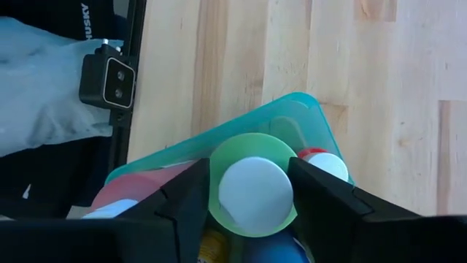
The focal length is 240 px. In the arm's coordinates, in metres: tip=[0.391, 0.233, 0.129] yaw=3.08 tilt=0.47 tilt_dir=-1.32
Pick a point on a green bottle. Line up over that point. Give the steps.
Green bottle: pixel (254, 193)
Spot straight below the gripper: (255, 169)
Offset right in the image ~ 0.001 m
Offset up in the image ~ -0.009 m
Image right, in the arm's axes = (cos(yaw), sin(yaw)) = (cos(3.08), sin(3.08)) = (-0.998, 0.062)
Image up, in the arm's axes = (-sin(yaw), cos(yaw)) = (-0.062, -0.998)
Move = offset right * image right + offset up * image up = 0.001 * (-0.998, 0.062) + (-0.009) * (-0.062, -0.998) = (0.000, 0.009) m
Goal = tip + move = (0.391, 0.233) + (0.000, 0.009) = (0.391, 0.242) m
Distance to move = sqrt(0.000**2 + 0.009**2) = 0.009 m
Already lined up (within 0.02 m)? 0.009 < 0.02, so yes
